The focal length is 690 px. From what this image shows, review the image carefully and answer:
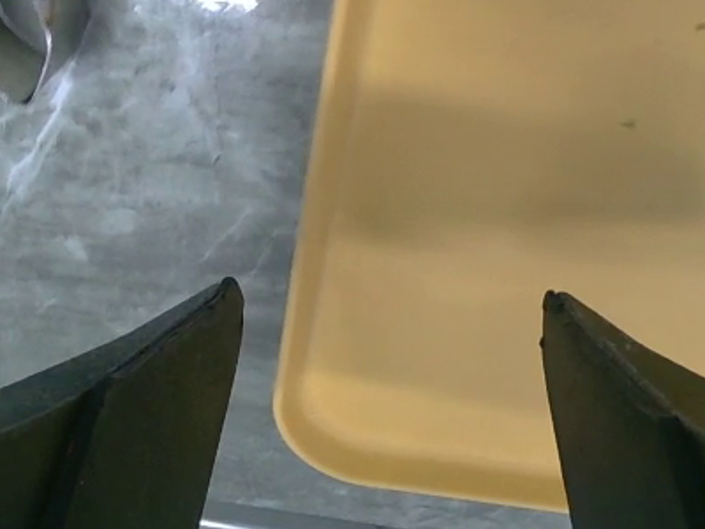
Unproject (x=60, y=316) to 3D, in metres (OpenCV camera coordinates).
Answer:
(-0.088, 0.015, 0.218)

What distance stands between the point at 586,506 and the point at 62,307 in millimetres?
165

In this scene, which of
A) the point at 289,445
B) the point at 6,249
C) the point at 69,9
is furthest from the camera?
the point at 289,445

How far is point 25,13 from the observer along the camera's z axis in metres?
0.163

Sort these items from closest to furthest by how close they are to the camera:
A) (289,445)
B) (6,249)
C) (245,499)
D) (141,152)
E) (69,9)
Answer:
1. (69,9)
2. (141,152)
3. (6,249)
4. (289,445)
5. (245,499)

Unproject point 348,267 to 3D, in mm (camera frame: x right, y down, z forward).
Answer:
(-1, 1, 195)

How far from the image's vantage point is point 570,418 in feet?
0.396

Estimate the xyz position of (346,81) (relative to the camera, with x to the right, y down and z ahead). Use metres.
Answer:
(-0.001, -0.043, 0.161)

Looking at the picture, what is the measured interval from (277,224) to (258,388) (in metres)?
0.064

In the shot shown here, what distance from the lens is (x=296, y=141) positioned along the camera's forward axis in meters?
0.178

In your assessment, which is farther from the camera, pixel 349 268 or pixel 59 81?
pixel 349 268

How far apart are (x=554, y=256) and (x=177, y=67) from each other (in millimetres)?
111

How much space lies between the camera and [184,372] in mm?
119

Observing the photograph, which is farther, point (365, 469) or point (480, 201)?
point (365, 469)

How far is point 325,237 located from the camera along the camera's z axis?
18.9 centimetres

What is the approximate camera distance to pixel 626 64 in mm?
156

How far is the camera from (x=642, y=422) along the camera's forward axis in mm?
83

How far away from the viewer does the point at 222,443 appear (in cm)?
24.7

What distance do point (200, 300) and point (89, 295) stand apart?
0.091 metres

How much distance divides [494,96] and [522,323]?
7.3 cm

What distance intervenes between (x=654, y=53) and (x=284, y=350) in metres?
0.130

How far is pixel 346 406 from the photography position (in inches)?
8.98

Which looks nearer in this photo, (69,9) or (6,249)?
(69,9)
